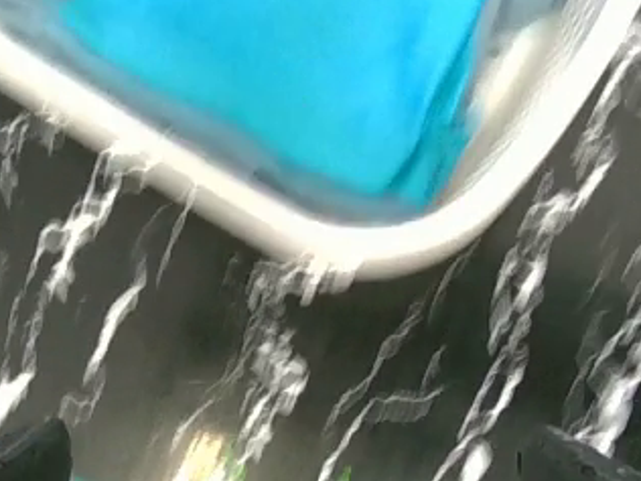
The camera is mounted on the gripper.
In this image, the depth of pixel 39,116 is roughly 43.4 centimeters.
From the lens, pixel 230,65 is about 37.7 centimeters away.
The photo places pixel 153,134 at a depth of 33.4 centimeters.
Looking through the camera, pixel 195,463 is about 38.9 centimeters away.
